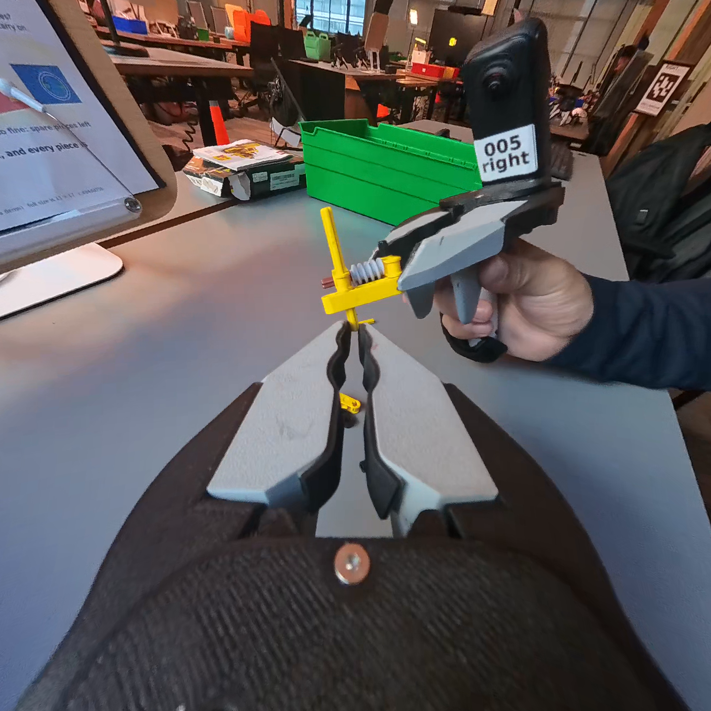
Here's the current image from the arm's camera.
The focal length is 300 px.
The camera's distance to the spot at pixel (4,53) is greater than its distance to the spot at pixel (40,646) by 82 mm.
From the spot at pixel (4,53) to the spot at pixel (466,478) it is 384 mm.
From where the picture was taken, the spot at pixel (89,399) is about 206 mm away.
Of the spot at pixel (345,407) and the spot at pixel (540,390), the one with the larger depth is the spot at pixel (540,390).
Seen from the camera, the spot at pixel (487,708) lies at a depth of 37 mm.
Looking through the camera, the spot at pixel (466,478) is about 67 mm away.
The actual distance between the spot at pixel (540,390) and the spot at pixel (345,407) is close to 175 mm.
